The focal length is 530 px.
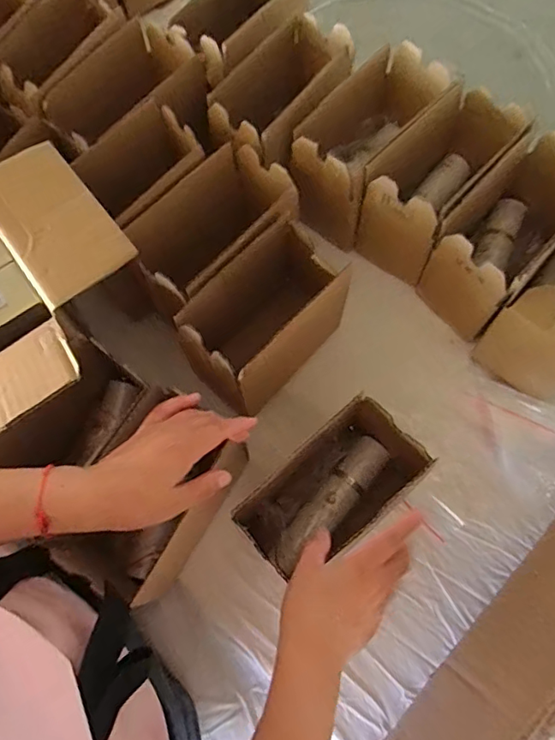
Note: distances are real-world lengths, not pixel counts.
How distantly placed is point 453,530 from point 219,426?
0.343 metres

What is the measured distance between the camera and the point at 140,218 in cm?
57.8

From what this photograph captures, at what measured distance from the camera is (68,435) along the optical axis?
2.075ft

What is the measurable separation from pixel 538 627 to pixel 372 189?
0.467m

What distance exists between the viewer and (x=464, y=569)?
24.15 inches

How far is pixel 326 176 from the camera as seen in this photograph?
62.0cm

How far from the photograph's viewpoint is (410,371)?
69.4 centimetres

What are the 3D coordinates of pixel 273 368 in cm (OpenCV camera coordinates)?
(-0.4, -0.1, 58.9)

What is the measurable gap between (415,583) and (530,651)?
0.179 metres

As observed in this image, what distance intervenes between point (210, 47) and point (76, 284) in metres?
0.362

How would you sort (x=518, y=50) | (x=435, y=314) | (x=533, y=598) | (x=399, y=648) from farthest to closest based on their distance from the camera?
(x=518, y=50), (x=435, y=314), (x=399, y=648), (x=533, y=598)

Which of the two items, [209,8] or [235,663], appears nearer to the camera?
[235,663]

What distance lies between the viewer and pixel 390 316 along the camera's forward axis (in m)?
0.723

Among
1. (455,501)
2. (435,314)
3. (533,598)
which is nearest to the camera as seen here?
(533,598)

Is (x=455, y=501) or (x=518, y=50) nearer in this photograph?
(x=455, y=501)

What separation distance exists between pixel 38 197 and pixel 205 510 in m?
0.390

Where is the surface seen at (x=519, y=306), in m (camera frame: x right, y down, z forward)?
(0.263, -0.069, 0.575)

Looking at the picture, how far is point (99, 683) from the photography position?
330 millimetres

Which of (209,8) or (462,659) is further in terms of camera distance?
(209,8)

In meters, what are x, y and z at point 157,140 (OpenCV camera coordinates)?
(-0.142, -0.271, 0.623)

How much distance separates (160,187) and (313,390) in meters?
0.312

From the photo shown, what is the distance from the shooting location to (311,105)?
616mm

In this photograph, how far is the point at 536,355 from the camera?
23.11 inches
